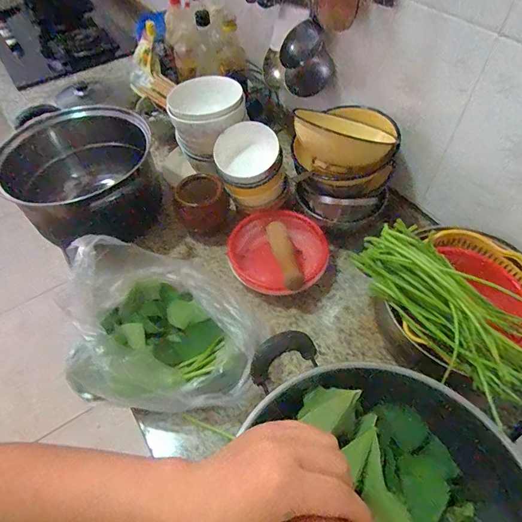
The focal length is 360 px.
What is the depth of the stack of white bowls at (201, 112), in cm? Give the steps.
Edge pixels: (206, 76), (206, 158)
True size ~ 15.7 cm
Size in pixels = 158 - 76 = 82 px
Depth = focal length * true size / size in pixels = 360 * 15.7 / 82 = 68.9 cm
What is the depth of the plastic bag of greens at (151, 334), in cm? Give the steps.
Edge pixels: (74, 324), (257, 324)
True size ~ 27.5 cm
Size in pixels = 257 - 74 = 183 px
Depth = focal length * true size / size in pixels = 360 * 27.5 / 183 = 54.1 cm
